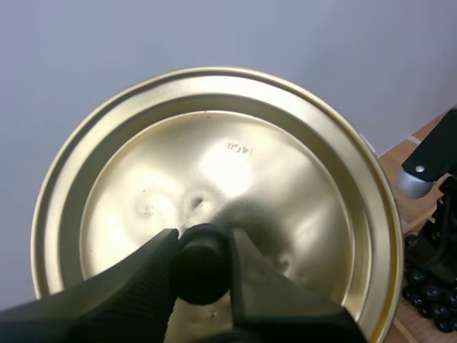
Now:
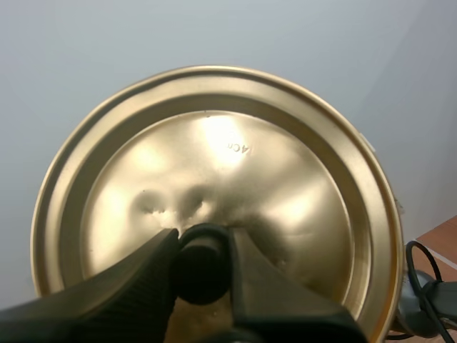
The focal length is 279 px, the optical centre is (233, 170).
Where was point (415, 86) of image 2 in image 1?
out of view
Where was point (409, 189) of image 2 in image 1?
[415, 75]
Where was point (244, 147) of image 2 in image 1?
moved
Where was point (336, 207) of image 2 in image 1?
moved
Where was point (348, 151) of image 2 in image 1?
moved
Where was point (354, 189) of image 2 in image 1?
moved
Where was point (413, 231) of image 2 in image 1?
[411, 127]
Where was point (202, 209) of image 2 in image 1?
moved
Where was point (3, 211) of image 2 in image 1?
out of view
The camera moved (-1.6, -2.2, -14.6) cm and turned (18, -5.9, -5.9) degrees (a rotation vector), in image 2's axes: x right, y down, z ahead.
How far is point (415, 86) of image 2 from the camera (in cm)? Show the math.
Same point in image 1: out of view, so can't triangulate
Depth ≈ 53.9 cm
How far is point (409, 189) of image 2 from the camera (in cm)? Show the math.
Same point in image 1: (415, 75)
Lens distortion: small
Without the rotation = (415, 75) rotated by (-18, 5.9, 5.9) degrees = (454, 183)
Shift in x = 454 − 409 = 45 px
Pixels from centre = 454 − 233 = 221 px
Depth = (focal length × move right − pixels from centre × move ahead) ÷ shift = (279 × (-1.6) − 221 × (-14.6)) ÷ 45 = (-446.4 − (-3226.6)) ÷ 45 = 2780.2 ÷ 45 = 61.8 cm
